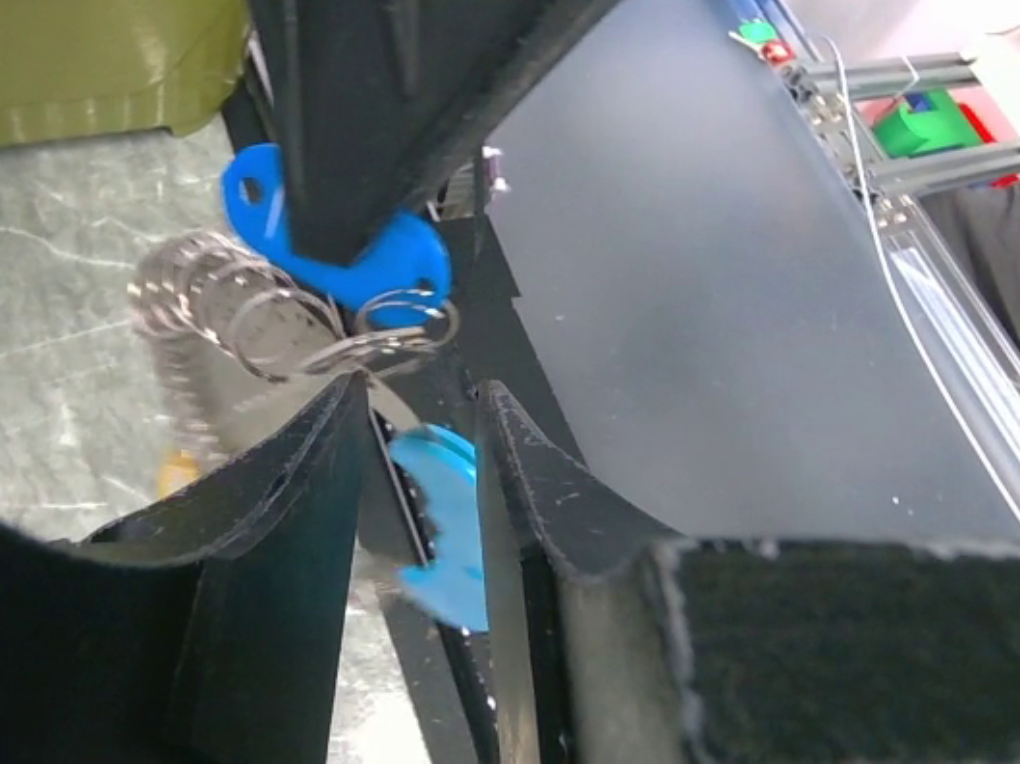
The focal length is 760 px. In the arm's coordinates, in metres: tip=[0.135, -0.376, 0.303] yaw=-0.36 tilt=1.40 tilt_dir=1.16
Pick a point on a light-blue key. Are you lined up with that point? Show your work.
Light-blue key: pixel (446, 516)
Spot straight below the gripper: (392, 433)
Gap right in the image ≈ 0.015 m
Gap up in the image ≈ -0.015 m
Image right, in the arm's axes = (cos(yaw), sin(yaw)) = (cos(-0.36), sin(-0.36)) = (0.936, -0.352)
Image up, in the arm's axes = (-sin(yaw), cos(yaw)) = (0.352, 0.936)
Move = gap right × image right + gap up × image up = 0.015 × (0.936, -0.352) + (-0.015) × (0.352, 0.936) = (0.009, -0.019) m
Goal = tip + move = (0.135, -0.376) + (0.009, -0.019) = (0.144, -0.395) m
Distance to move = √(0.009² + (-0.019)²) = 0.021 m
Lined up (within 0.02 m)? 0.021 ≥ 0.02, so no
